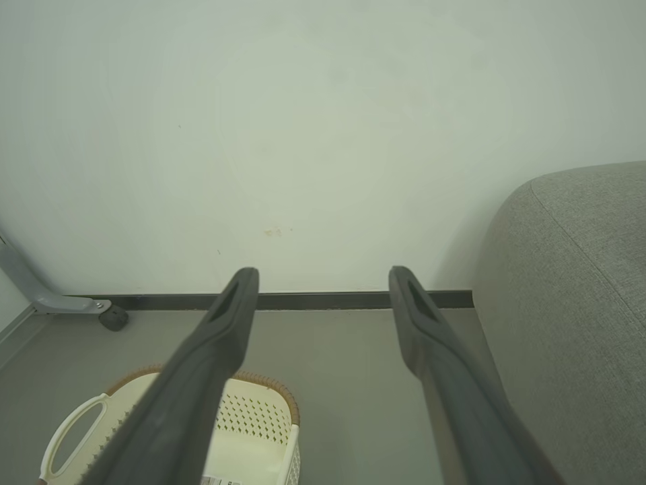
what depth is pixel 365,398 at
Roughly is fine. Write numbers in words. fifty-four centimetres
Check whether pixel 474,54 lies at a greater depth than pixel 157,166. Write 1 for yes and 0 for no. 0
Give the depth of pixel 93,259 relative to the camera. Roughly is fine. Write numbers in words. seventy-five centimetres
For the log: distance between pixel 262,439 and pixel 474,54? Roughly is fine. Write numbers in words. sixty-three centimetres
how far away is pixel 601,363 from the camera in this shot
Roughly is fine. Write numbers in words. twenty-four centimetres
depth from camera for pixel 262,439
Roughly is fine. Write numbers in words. fifty centimetres
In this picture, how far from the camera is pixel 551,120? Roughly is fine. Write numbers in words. forty-six centimetres
